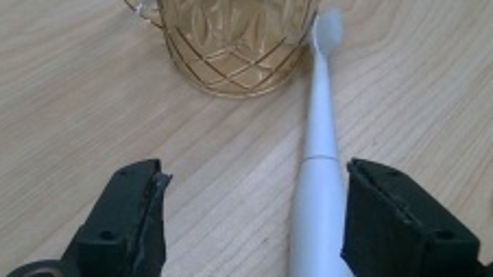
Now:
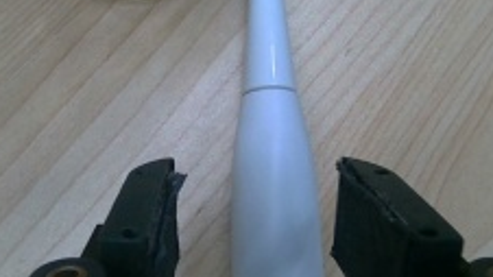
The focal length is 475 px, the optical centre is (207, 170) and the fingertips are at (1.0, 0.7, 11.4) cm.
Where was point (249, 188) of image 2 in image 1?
[304, 223]
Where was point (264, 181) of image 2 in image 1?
[314, 219]
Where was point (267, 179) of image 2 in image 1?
[316, 218]
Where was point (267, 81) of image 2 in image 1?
[320, 153]
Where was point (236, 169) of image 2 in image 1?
[294, 213]
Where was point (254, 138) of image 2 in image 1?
[309, 191]
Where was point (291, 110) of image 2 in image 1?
[335, 173]
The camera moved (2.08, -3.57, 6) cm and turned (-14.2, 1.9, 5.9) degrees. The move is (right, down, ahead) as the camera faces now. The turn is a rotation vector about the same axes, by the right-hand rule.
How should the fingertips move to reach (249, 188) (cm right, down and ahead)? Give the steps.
Match in image 1: (304, 223)
Lens distortion: small
Without the rotation = (304, 223) rotated by (14.2, -1.9, -5.9) degrees = (287, 95)
Disparity in y = 95 - 188 = -93 px
Pixels from centre = 95 - 170 = -75 px
Depth = (focal length × move down - pixels from centre × move ahead) / disparity = (475 × (-3.57) - (-75) × 6) / (-93) = (-1695.75 - (-450)) / (-93) = -1245.75 / (-93) = 13.4 cm
Right of the camera = (x - centre x) × depth / focal length = (249 - 207) × 13.4 / 475 = 1.2 cm
Down from the camera = (y - centre y) × depth / focal length = (188 - 170) × 13.4 / 475 = 0.5 cm
Offset = (right, down, depth) - fingertips = (1.2, 0.5, 13.4) - (1.0, 0.7, 11.4) = (0.2, -0.2, 2.0) cm
Between the fingers? no
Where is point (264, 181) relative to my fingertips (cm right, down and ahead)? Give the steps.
Match in image 1: (314, 219)
Lens distortion: small
Without the rotation = (314, 219) rotated by (14.2, -1.9, -5.9) degrees = (297, 90)
Disparity in y = 90 - 181 = -91 px
Pixels from centre = 90 - 170 = -80 px
Depth = (focal length × move down - pixels from centre × move ahead) / disparity = (475 × (-3.57) - (-80) × 6) / (-91) = (-1695.75 - (-480)) / (-91) = -1215.75 / (-91) = 13.4 cm
Right of the camera = (x - centre x) × depth / focal length = (264 - 207) × 13.4 / 475 = 1.6 cm
Down from the camera = (y - centre y) × depth / focal length = (181 - 170) × 13.4 / 475 = 0.3 cm
Offset = (right, down, depth) - fingertips = (1.6, 0.3, 13.4) - (1.0, 0.7, 11.4) = (0.6, -0.4, 2.0) cm
Between the fingers? no
